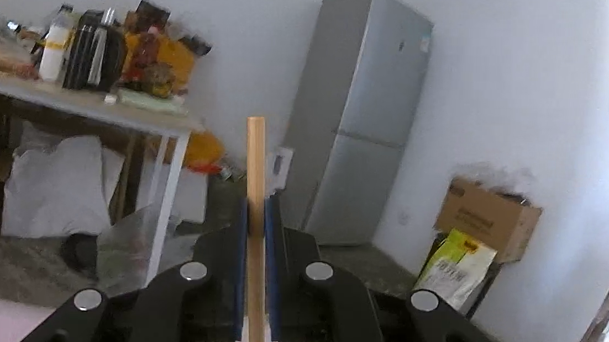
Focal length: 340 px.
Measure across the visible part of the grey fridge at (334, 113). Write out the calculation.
True size ≈ 84.8 cm
Endpoints: (294, 102), (409, 134)
Size in the image = sqrt((409 - 294)^2 + (134 - 102)^2) = 119 px
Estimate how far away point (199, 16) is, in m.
2.14
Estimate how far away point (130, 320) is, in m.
0.07
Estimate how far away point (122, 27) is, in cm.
190.3
